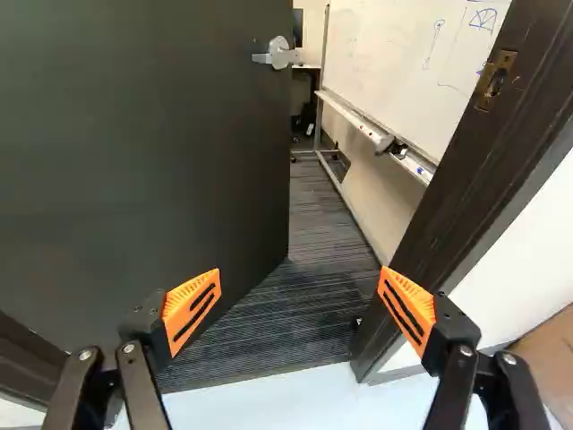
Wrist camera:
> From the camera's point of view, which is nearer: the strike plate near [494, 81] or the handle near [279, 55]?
strike plate
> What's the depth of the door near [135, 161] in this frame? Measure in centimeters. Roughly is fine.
50
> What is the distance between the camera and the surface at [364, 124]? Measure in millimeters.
1220
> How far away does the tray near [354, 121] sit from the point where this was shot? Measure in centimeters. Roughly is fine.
127
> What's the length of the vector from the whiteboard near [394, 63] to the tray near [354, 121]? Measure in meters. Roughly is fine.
0.36
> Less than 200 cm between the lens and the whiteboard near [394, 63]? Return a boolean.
True
